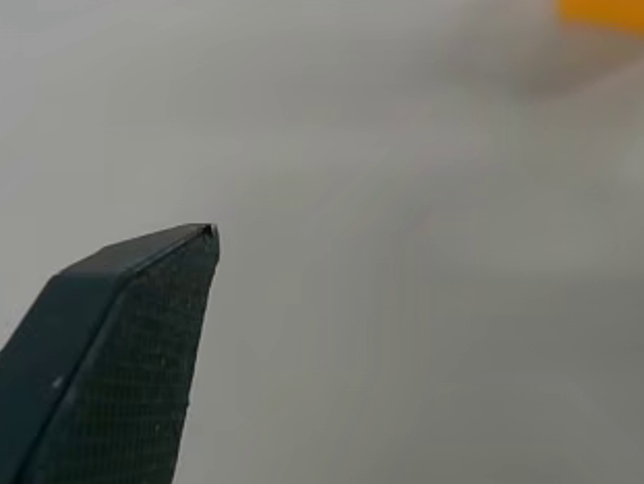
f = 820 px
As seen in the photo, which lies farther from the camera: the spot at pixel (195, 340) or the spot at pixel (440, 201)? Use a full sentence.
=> When the spot at pixel (195, 340) and the spot at pixel (440, 201) are compared by camera distance, the farther is the spot at pixel (440, 201).
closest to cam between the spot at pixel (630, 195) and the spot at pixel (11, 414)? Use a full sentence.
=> Comparing the spot at pixel (630, 195) with the spot at pixel (11, 414), the nearer to the camera is the spot at pixel (11, 414).
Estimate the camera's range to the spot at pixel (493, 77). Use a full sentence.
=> The depth at the spot at pixel (493, 77) is 18.3 cm.
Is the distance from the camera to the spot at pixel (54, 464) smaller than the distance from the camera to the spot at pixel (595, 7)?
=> yes
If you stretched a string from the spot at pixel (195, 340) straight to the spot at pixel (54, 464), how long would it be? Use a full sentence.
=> The Euclidean distance from the spot at pixel (195, 340) to the spot at pixel (54, 464) measures 3.3 cm.
